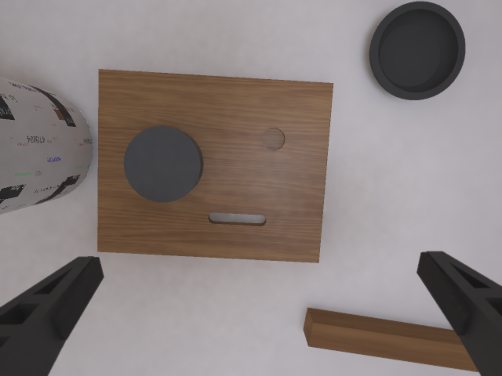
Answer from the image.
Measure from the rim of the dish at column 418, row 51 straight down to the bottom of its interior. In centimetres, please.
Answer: 1.1 centimeters.
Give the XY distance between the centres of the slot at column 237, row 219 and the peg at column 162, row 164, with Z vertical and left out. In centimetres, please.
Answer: 5.9 centimeters.
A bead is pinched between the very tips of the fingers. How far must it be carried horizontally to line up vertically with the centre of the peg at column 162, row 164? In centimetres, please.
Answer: 6.0 centimeters.
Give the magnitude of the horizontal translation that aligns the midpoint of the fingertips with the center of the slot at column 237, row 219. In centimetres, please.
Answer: 1.6 centimeters.
